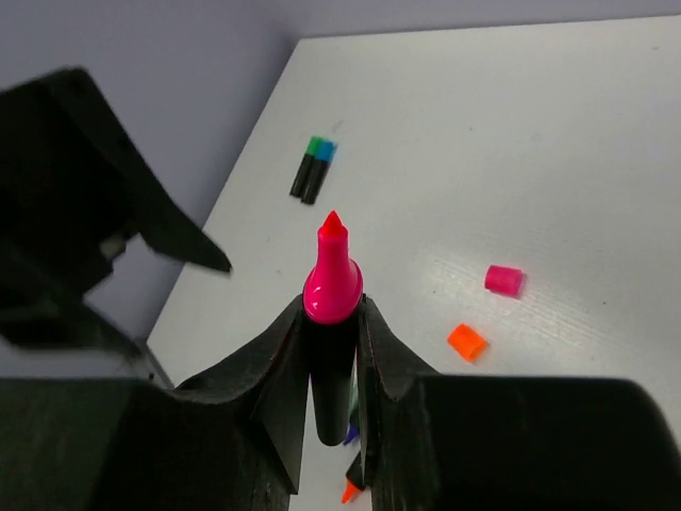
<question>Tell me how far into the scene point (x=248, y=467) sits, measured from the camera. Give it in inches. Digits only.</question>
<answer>2.4</answer>
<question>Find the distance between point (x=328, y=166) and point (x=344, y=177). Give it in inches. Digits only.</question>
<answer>1.8</answer>
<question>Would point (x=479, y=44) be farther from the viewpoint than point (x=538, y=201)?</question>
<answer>yes</answer>
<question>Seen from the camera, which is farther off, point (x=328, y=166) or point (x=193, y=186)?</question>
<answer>point (x=193, y=186)</answer>
